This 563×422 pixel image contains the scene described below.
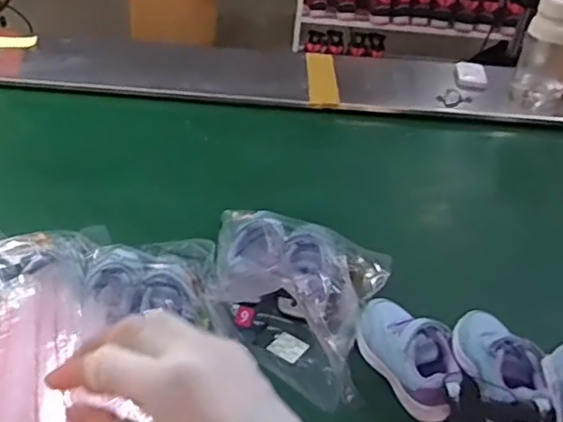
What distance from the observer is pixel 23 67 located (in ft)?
4.12

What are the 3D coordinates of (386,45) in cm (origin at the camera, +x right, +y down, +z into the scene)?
(42.5, -68.4, 256.5)

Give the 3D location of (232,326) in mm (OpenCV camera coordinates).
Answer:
(-59, 132, 729)

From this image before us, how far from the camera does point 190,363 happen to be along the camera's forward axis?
1.026 ft

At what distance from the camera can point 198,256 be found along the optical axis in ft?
2.61

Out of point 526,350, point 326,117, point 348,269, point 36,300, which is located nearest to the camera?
point 36,300

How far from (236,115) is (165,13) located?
1681mm

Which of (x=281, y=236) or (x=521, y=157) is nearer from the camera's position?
(x=281, y=236)

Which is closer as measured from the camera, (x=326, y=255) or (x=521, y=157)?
(x=326, y=255)

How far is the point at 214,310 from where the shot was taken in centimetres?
71.0

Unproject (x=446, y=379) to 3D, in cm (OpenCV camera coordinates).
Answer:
(16.5, 17.0, 67.1)

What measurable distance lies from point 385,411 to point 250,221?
28.3cm

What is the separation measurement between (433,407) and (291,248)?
23.8 centimetres

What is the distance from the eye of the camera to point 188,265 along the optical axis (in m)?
0.79

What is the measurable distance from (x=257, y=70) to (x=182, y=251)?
2.068 ft

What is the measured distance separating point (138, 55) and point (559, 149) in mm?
889

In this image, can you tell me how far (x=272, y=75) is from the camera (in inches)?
50.61

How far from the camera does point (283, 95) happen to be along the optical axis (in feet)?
3.97

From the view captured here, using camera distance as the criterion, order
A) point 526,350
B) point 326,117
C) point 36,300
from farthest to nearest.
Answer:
point 326,117 > point 526,350 > point 36,300

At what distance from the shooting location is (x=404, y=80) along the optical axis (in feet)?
4.27

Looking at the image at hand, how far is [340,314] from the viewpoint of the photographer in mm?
735

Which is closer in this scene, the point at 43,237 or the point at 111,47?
the point at 43,237

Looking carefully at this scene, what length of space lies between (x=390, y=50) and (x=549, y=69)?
1.37 m
